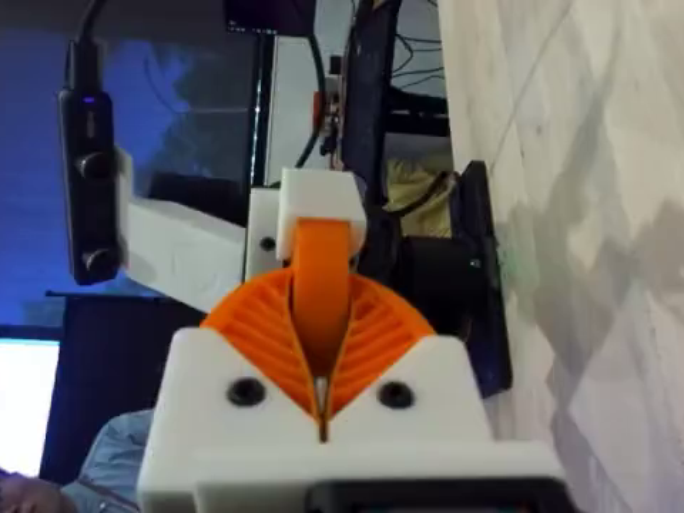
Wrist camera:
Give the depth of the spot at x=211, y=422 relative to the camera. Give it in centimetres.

Around 10.7 centimetres

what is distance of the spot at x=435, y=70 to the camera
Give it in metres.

Around 2.357 metres

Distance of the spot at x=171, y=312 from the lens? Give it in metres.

Around 1.978 metres

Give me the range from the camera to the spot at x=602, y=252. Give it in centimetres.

Around 30.3 centimetres

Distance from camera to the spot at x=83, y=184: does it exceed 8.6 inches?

Yes

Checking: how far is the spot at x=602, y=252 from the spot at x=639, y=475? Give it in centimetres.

Around 11.5 centimetres

